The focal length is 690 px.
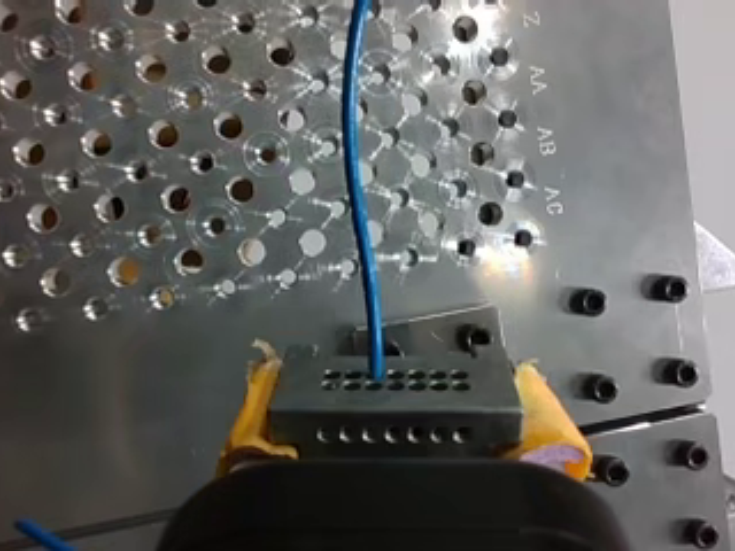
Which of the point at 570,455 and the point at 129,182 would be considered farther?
the point at 129,182

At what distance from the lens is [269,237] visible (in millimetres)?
224

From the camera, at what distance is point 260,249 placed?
0.733 ft

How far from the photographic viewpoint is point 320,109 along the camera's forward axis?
0.223 m

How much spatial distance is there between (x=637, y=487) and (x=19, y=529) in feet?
0.668

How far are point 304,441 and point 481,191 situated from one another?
0.143 metres

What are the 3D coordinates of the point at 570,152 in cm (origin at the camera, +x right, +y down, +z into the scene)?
(6.9, -4.2, 23.4)

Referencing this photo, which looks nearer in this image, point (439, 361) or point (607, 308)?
point (439, 361)

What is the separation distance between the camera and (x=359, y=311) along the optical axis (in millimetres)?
228

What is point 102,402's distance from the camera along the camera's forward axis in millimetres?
220

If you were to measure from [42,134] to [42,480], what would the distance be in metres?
0.108

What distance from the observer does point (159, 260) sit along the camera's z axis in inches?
8.66

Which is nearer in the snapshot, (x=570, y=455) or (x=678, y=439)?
(x=570, y=455)

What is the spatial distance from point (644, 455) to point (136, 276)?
0.183m

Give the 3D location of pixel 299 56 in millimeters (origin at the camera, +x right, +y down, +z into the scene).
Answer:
(-21, -69, 222)

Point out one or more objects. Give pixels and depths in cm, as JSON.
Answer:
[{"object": "black connector", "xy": [396, 398], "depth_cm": 10.9}]

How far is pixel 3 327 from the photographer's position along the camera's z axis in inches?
8.49

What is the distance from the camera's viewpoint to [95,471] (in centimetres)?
22.1
